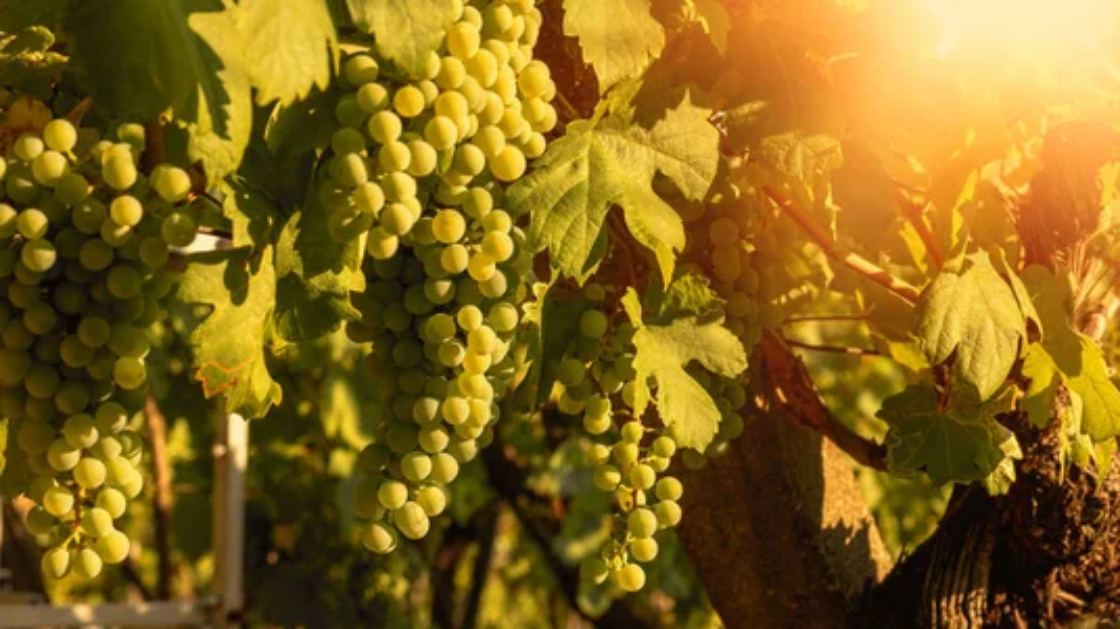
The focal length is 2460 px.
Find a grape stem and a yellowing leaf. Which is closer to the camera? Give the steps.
Grape stem: at (838, 255), depth: about 134.2 cm
Yellowing leaf: at (619, 182), depth: about 111.9 cm
Depths: 111.9 < 134.2
Closer to the camera: yellowing leaf
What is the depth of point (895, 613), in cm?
144.8
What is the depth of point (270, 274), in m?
1.088
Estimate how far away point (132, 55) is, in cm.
99.9
